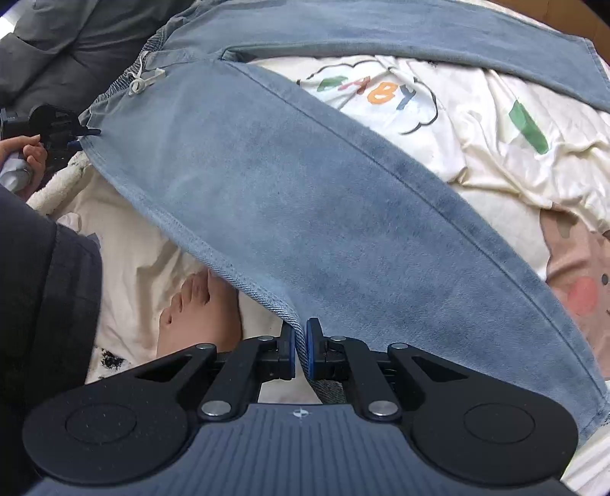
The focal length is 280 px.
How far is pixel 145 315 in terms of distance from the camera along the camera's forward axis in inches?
10.87

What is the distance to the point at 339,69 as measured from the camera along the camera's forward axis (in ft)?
0.991

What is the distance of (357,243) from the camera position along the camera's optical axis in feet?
0.785

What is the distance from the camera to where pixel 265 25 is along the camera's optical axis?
0.352 m

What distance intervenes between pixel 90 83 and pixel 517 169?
0.772 metres

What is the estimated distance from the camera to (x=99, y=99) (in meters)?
0.411

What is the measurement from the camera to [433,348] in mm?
205

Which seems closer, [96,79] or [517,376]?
[517,376]

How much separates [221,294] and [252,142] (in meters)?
0.168

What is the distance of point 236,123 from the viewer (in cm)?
30.3

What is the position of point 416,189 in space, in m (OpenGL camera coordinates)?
(0.101, 0.062, -0.229)

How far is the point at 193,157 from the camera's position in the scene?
310 mm

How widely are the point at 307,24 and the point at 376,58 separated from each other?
0.149m

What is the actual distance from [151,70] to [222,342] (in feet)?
1.757

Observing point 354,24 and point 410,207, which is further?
point 354,24

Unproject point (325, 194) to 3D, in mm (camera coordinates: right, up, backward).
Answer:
(22, 61, -255)

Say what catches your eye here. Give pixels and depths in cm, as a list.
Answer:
- cream sheet [492,153]: 21.3 cm

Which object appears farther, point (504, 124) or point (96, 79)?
point (96, 79)
